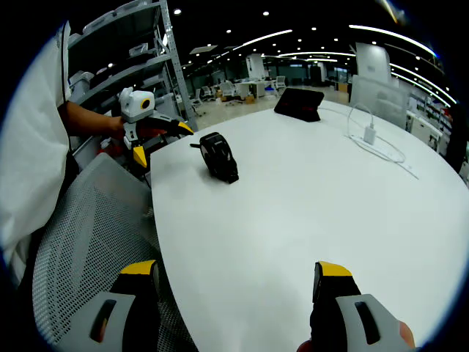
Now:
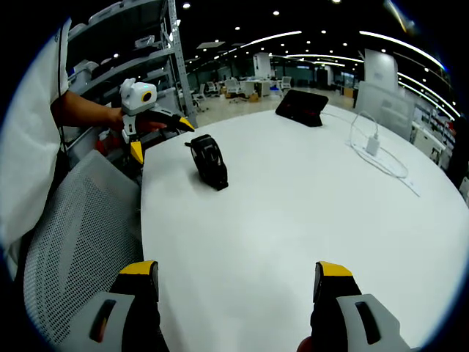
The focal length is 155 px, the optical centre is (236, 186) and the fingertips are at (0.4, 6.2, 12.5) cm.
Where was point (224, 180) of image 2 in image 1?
[235, 173]
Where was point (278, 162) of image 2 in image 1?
[283, 155]
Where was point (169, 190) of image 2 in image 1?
[180, 187]
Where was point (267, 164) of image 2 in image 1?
[273, 157]
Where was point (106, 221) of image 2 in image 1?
[119, 221]
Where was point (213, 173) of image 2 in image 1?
[224, 167]
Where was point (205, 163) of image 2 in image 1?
[216, 158]
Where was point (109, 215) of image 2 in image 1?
[121, 215]
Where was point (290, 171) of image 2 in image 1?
[295, 162]
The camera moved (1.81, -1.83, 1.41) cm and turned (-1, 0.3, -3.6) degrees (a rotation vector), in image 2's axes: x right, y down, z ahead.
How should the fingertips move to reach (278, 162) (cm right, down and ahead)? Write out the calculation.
In image 1: (283, 155)
Lens distortion: small
Without the rotation = (283, 155) rotated by (1, -0.3, 3.6) degrees = (284, 155)
Parallax in y = 155 - 162 = -7 px, too small to triangulate
Depth ~ 32.6 cm
Right of the camera ~ 9.1 cm
Down from the camera ~ -5.1 cm
Offset = (right, down, depth) - fingertips = (9.1, -5.1, 32.6) - (0.4, 6.2, 12.5) = (8.7, -11.3, 20.1) cm
Would closing now pinch that exact spot? no
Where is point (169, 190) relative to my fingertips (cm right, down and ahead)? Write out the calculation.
In image 1: (180, 187)
Lens distortion: too large to triangulate
Depth ~ 30.2 cm
Right of the camera ~ -13.9 cm
Down from the camera ~ 0.9 cm
Offset = (right, down, depth) - fingertips = (-13.9, 0.9, 30.2) - (0.4, 6.2, 12.5) = (-14.3, -5.3, 17.7) cm
Would closing now pinch that exact spot? no
